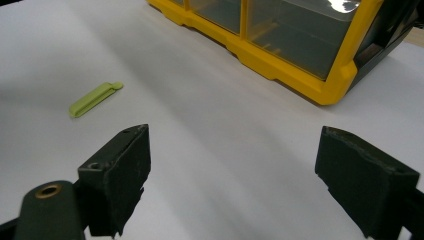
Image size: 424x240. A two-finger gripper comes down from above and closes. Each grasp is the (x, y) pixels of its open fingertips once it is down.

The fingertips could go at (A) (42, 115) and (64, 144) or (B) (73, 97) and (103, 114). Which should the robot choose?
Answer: B

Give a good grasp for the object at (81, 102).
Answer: [[83, 93], [105, 110]]

